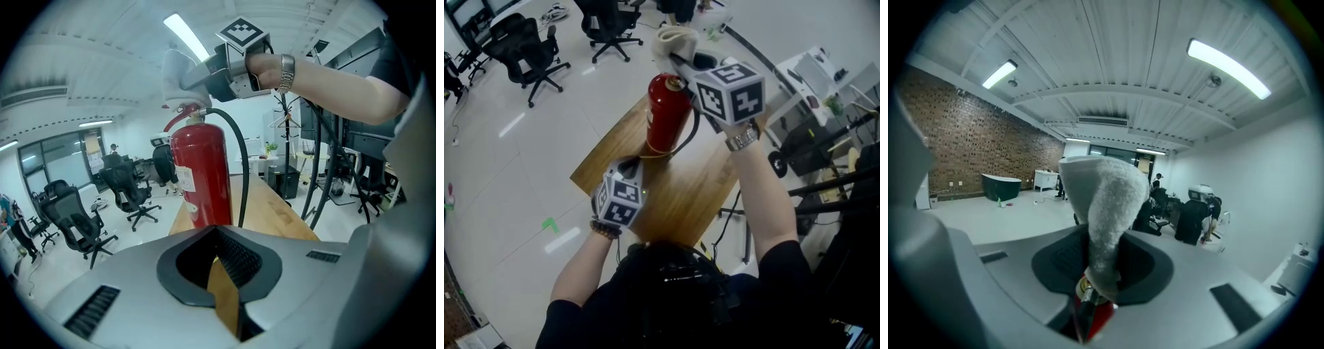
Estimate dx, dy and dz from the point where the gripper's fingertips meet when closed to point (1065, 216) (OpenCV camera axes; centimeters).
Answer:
(-98.7, 106.1, 227.9)

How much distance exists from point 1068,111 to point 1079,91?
121.4 cm

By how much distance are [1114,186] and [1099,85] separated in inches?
89.28

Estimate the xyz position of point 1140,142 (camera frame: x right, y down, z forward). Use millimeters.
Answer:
(1540, -1308, 4252)

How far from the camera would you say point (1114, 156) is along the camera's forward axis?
15.824 feet

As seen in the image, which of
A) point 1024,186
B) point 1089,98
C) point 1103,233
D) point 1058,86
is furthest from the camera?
point 1024,186

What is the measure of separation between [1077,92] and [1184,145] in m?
3.582

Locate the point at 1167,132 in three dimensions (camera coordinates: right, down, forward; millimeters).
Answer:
(2000, -1301, 2909)

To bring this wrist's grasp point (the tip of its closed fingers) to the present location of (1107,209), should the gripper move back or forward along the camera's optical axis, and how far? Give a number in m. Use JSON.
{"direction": "back", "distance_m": 0.032}

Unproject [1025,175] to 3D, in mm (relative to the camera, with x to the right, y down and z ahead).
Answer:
(-2975, 99, 3291)

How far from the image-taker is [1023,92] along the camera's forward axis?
6.134 feet

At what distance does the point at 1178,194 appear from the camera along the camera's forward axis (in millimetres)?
3245

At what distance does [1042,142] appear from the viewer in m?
3.790

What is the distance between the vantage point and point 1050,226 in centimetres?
184.6

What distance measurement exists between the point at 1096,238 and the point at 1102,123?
2.927 m

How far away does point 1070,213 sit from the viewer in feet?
8.635

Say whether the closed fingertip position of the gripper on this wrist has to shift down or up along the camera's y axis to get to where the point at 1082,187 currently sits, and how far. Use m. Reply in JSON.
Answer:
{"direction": "up", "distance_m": 0.039}

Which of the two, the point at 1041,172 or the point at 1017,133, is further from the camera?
the point at 1041,172

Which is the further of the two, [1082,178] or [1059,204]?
[1059,204]

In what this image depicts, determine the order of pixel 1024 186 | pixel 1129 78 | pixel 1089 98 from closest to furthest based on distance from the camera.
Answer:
pixel 1129 78 < pixel 1089 98 < pixel 1024 186

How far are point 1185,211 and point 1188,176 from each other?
218.8 centimetres

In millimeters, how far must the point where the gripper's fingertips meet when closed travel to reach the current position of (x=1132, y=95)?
2122

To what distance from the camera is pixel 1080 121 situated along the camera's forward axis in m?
2.731

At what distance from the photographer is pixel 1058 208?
2.774 meters

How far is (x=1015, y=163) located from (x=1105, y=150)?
374.7 centimetres

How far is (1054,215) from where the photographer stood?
2328 mm

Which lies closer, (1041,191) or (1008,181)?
(1008,181)
